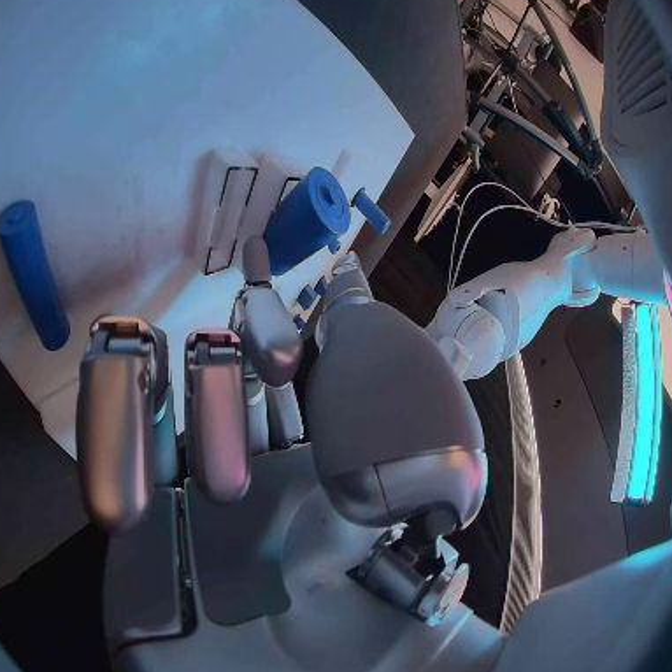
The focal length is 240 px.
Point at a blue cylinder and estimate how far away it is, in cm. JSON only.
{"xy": [285, 239], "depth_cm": 12.6}
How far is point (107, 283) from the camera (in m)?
0.090
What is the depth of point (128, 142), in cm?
6.3
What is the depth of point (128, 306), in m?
0.109
